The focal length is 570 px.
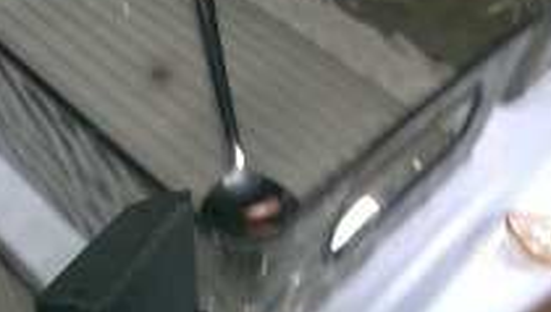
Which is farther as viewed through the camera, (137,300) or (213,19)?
(213,19)

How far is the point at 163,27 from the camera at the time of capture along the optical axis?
29.5cm

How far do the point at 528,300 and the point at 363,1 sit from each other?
14.7 centimetres

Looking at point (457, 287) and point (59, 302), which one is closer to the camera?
point (59, 302)

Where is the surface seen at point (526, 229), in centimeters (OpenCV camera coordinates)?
(10.2, 3.0, 22.1)

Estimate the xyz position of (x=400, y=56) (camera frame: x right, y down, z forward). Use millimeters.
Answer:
(58, -45, 259)

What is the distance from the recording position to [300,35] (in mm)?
299

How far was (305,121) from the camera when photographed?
257mm

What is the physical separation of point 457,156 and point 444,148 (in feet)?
0.072

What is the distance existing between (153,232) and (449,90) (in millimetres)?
111

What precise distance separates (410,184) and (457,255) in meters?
0.041

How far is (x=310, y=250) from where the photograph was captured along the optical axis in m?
0.150

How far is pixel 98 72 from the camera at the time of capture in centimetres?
26.9

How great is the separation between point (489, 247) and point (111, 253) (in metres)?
0.178

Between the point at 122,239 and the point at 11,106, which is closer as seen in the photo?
the point at 122,239

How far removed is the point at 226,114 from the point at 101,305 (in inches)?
7.61

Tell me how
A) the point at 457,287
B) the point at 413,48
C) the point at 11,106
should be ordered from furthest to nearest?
the point at 413,48, the point at 457,287, the point at 11,106

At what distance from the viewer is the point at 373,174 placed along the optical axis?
0.507 ft

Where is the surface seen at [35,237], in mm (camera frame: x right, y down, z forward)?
(-84, 29, 208)

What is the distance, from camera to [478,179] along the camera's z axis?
24.2cm

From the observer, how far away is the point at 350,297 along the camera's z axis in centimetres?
19.9

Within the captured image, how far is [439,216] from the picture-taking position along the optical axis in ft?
0.742

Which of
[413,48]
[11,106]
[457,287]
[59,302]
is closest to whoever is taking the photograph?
[59,302]
